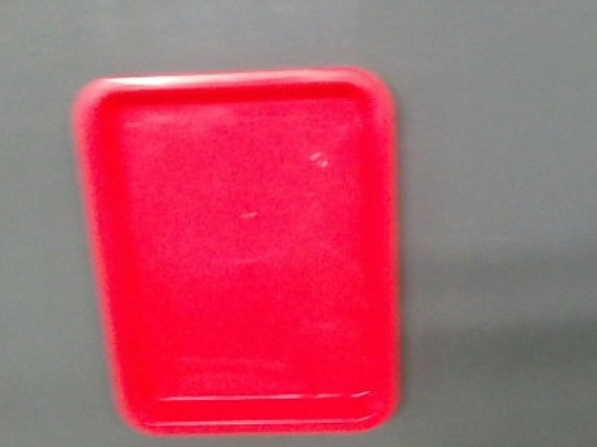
The physical width of the red tray at (240, 188) comes out to 28 centimetres.
